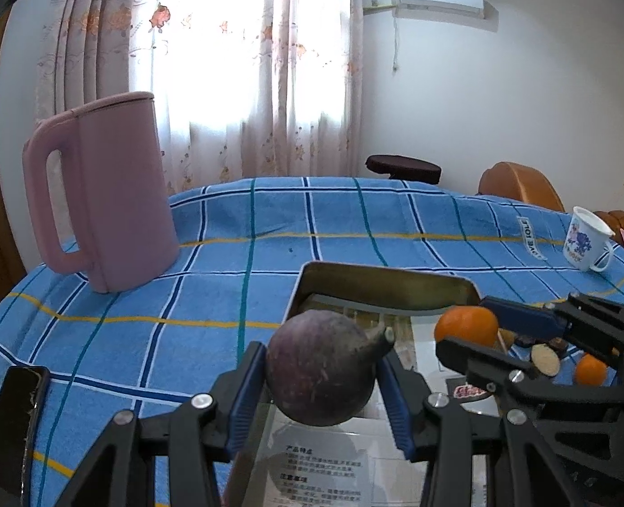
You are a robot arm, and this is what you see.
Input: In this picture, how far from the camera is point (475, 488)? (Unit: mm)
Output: 94 mm
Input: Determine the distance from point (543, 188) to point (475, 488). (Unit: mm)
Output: 1565 mm
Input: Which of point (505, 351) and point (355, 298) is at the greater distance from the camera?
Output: point (355, 298)
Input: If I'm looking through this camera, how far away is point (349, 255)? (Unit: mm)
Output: 333 mm
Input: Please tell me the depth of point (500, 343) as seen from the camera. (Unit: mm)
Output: 144 mm
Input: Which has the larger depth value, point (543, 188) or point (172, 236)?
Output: point (543, 188)
